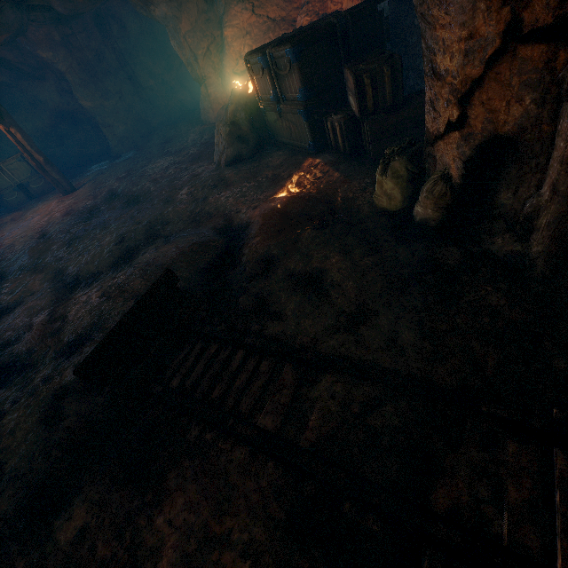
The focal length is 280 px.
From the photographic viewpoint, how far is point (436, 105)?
2615 millimetres

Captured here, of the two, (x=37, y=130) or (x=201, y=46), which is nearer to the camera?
(x=201, y=46)

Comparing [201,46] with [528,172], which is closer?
[528,172]

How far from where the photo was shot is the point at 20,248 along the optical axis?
27.1 ft

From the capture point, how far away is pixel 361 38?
5043 mm

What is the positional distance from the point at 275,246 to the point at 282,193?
169 cm

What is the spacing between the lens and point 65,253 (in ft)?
21.8

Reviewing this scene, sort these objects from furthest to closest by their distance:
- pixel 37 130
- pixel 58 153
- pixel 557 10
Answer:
1. pixel 58 153
2. pixel 37 130
3. pixel 557 10

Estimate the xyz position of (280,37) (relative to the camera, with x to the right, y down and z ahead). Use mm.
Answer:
(-83, -5088, 5867)

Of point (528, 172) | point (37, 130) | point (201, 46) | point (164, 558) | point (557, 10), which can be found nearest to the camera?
point (557, 10)

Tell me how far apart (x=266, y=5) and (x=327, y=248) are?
9431 millimetres

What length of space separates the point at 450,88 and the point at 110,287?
15.9 feet

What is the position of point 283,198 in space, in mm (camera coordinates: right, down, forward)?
(-7, -1432, 4750)

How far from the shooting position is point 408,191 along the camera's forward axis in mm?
3209

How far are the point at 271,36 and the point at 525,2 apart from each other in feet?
30.8

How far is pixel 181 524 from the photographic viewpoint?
1918 millimetres

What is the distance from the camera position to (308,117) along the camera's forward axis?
5273mm

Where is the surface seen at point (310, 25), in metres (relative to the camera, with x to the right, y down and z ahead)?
(0.51, -5.04, 5.54)

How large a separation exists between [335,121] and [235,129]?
2980 mm

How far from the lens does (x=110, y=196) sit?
9.23m

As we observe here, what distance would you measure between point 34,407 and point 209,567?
2.73 meters

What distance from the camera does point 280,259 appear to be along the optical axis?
3600mm

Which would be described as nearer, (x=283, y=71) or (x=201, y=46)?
(x=283, y=71)
